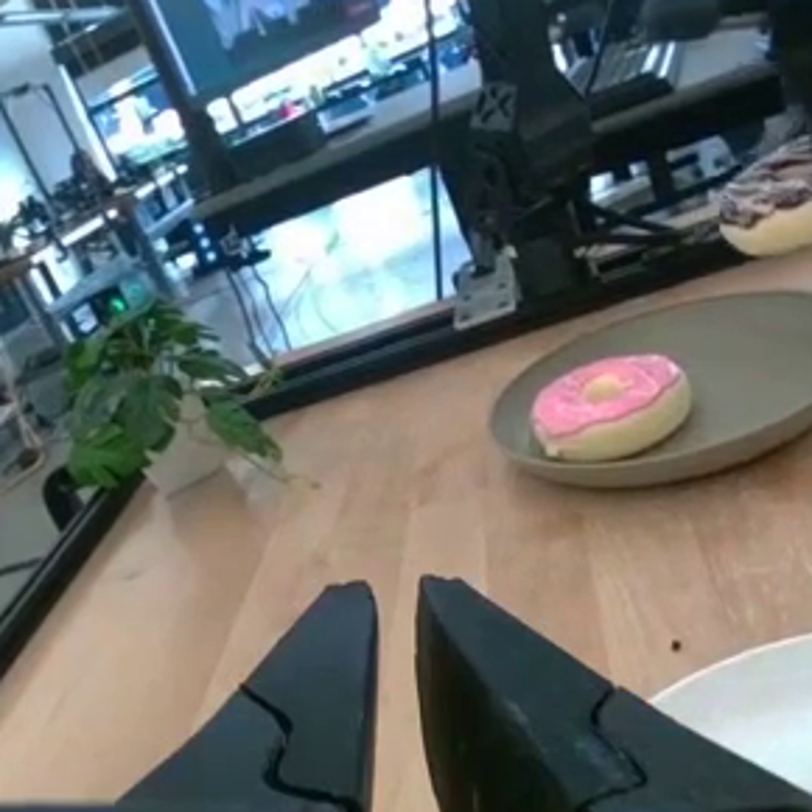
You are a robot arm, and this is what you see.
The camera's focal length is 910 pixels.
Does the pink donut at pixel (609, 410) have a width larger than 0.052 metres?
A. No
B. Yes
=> B
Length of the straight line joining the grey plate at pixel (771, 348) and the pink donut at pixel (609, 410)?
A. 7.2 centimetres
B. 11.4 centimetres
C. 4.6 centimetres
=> B
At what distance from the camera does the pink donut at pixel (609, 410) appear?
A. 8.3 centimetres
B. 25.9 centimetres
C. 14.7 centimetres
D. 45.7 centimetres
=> D
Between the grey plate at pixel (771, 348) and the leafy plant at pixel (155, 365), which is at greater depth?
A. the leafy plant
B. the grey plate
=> A
